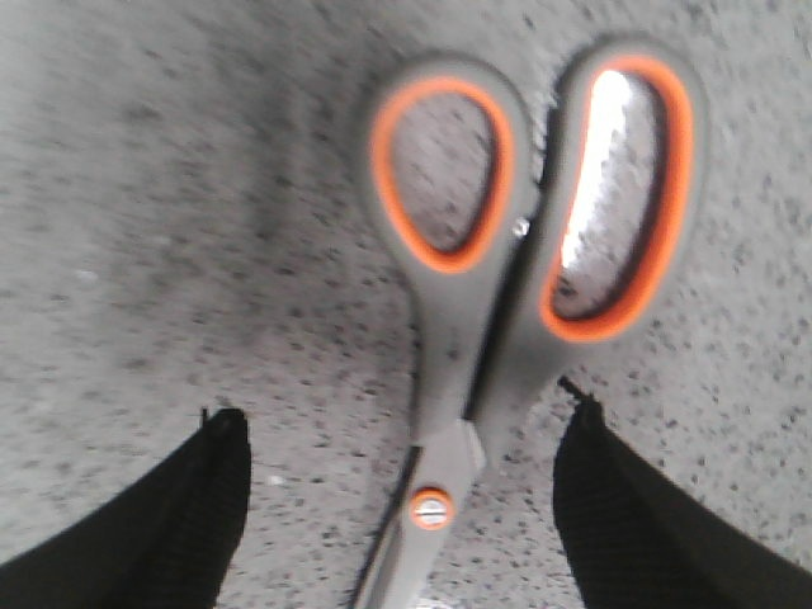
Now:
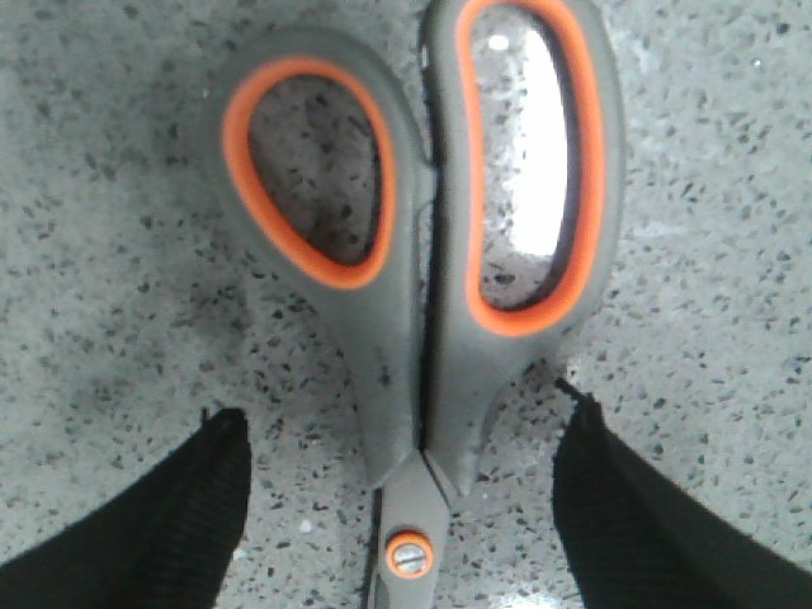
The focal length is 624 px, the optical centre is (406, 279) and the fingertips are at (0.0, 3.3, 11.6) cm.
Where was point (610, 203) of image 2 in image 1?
[677, 249]
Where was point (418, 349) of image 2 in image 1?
[485, 335]
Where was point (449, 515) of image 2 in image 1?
[470, 483]
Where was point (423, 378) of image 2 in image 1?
[482, 360]
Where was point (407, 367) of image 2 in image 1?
[475, 348]
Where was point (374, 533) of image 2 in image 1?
[401, 486]
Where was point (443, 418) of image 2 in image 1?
[492, 397]
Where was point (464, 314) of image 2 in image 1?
[533, 314]
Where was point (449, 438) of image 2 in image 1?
[492, 415]
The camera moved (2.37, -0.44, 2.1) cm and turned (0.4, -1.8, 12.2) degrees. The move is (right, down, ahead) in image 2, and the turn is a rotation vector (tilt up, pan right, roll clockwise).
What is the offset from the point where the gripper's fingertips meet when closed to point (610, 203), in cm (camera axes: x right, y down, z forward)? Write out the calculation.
Match in image 1: (677, 249)
Lens distortion: small
Corrected for the turn = (677, 249) rotated by (-0.4, 1.8, -12.2) degrees = (688, 194)
Shift in x = 688 − 610 = 78 px
Pixels from centre = 688 − 406 = 282 px
Depth = (focal length × move right − pixels from centre × move ahead) / shift = (624 × 2.37 − 282 × 2.1) / 78 = (1478.88 − 592.2) / 78 = 886.68 / 78 = 11.4 cm
Right of the camera = (x − centre x) × depth / focal length = (610 − 406) × 11.4 / 624 = 3.7 cm
Down from the camera = (y − centre y) × depth / focal length = (203 − 279) × 11.4 / 624 = -1.4 cm
From the fingertips = (right, down, depth) − fingertips = (3.7, -1.4, 11.4) − (0.0, 3.3, 11.6) = (3.7, -4.7, -0.2) cm
Is that point where the fingertips would close? no
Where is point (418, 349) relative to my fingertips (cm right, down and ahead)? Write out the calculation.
Match in image 1: (485, 335)
Lens distortion: small
Corrected for the turn = (485, 335) rotated by (-0.4, 1.8, -12.2) degrees = (515, 319)
Shift in x = 515 − 418 = 97 px
Pixels from centre = 515 − 406 = 109 px
Depth = (focal length × move right − pixels from centre × move ahead) / shift = (624 × 2.37 − 109 × 2.1) / 97 = (1478.88 − 228.9) / 97 = 1249.98 / 97 = 12.9 cm
Right of the camera = (x − centre x) × depth / focal length = (418 − 406) × 12.9 / 624 = 0.2 cm
Down from the camera = (y − centre y) × depth / focal length = (349 − 279) × 12.9 / 624 = 1.4 cm
From the fingertips = (right, down, depth) − fingertips = (0.2, 1.4, 12.9) − (0.0, 3.3, 11.6) = (0.2, -1.9, 1.3) cm
Is that point where the fingertips would close? no
